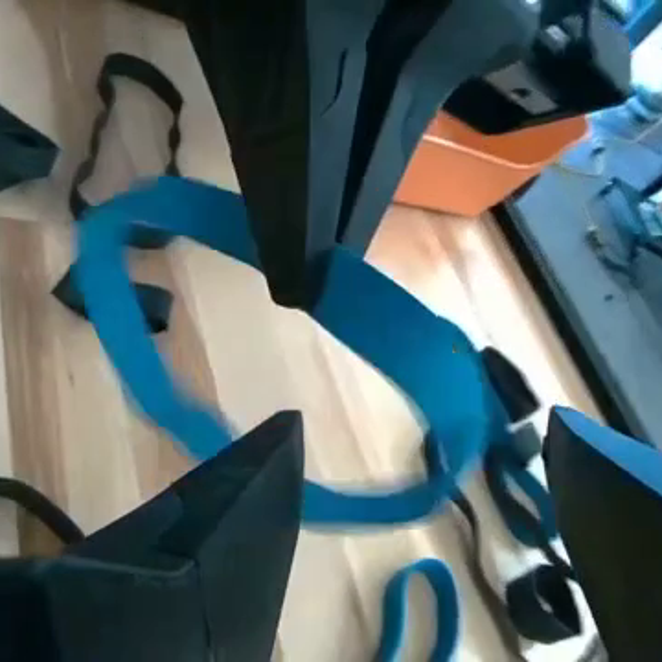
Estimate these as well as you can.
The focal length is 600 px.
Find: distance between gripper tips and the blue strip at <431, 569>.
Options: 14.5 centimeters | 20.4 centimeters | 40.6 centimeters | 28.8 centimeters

20.4 centimeters

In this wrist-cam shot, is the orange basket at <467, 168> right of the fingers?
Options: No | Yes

Yes

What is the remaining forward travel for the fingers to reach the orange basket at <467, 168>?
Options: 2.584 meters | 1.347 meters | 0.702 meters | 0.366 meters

0.366 meters

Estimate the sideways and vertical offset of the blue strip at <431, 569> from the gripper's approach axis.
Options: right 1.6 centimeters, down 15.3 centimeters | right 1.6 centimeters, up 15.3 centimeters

right 1.6 centimeters, down 15.3 centimeters

